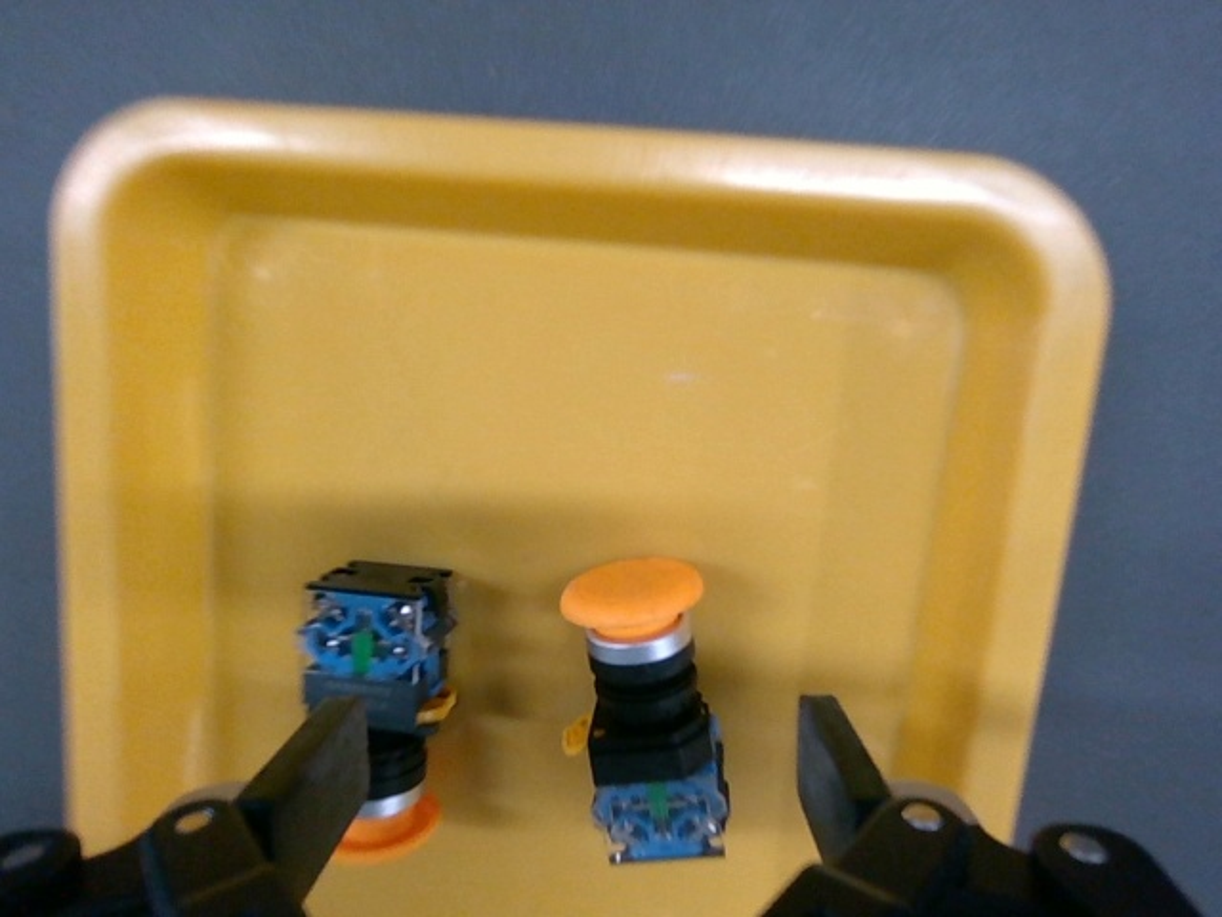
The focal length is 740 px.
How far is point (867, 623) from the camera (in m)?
0.22
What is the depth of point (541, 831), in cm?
23.9
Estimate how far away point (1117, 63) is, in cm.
19.1
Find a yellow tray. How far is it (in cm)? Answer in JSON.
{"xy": [516, 354], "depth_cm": 21.6}
